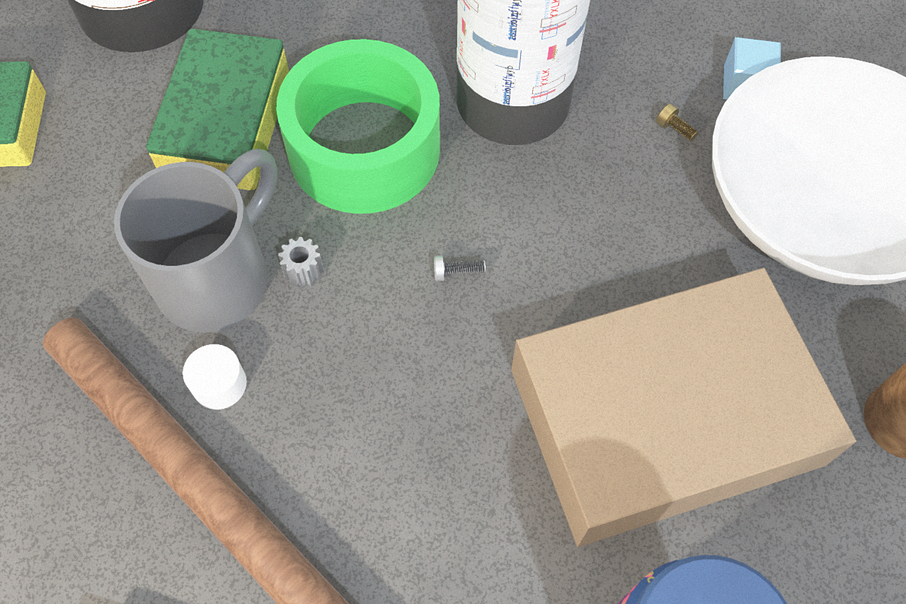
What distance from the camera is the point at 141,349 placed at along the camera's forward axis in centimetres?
54.0

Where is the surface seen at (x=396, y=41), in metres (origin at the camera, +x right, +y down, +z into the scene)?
(-0.039, -0.180, 0.644)

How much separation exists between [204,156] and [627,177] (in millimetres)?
262

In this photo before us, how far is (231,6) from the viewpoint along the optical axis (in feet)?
2.157

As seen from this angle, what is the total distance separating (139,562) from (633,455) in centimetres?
26.1

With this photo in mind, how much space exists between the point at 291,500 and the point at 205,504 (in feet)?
0.155

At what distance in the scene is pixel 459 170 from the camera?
0.597 m

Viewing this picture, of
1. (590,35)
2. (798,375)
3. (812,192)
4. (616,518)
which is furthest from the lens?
(590,35)

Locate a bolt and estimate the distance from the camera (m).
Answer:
(456,266), 0.554 m

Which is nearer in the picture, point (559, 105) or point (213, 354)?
point (213, 354)

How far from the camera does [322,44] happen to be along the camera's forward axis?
25.30 inches

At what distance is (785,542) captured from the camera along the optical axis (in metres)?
0.493

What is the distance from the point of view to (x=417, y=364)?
1.762ft

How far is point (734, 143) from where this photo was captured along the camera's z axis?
0.584 m

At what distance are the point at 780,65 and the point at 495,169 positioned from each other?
0.187 meters

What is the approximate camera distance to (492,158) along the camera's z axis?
0.601m

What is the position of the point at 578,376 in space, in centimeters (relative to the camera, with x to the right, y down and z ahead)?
(6.5, 3.9, 48.6)

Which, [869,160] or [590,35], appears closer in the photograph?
[869,160]
